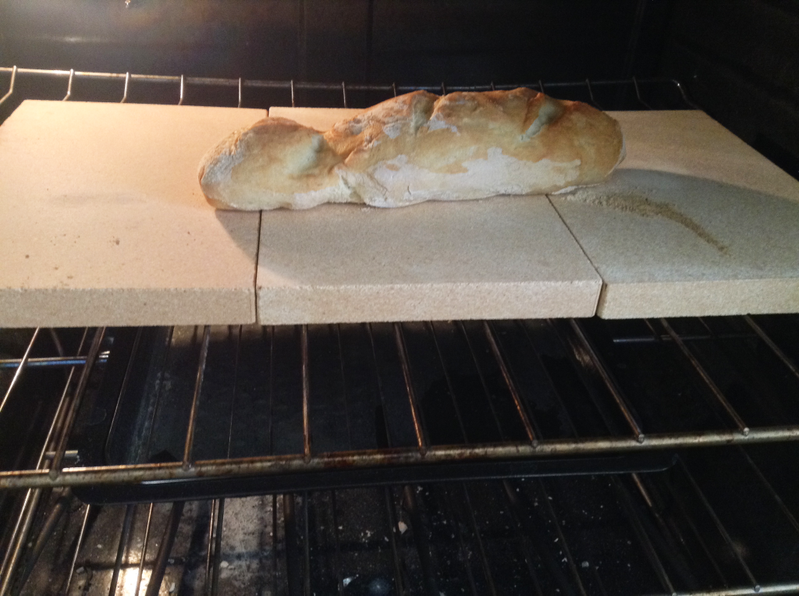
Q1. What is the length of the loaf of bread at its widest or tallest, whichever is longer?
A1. 11.8 inches

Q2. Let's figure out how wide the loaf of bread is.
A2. 3.0 inches

